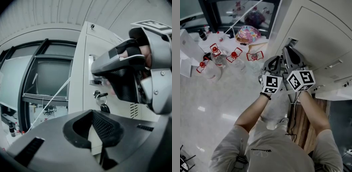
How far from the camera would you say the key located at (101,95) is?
The depth of the key located at (101,95) is 11.8 cm.
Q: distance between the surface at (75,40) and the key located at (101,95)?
In the real scene, the surface at (75,40) and the key located at (101,95) are separated by 164.6 cm, point to point.
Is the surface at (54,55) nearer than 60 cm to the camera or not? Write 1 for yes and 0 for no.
0
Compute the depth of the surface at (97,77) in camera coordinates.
The estimated depth of the surface at (97,77) from the camera is 13.8 cm.
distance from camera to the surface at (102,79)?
The surface at (102,79) appears at a camera distance of 14.1 cm.
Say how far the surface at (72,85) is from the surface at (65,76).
The real-world distance between the surface at (72,85) and the surface at (65,76) is approximately 87.7 cm.
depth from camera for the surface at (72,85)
The surface at (72,85) appears at a camera distance of 10.9 cm.
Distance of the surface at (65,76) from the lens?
The camera sees the surface at (65,76) at a depth of 89.6 cm.
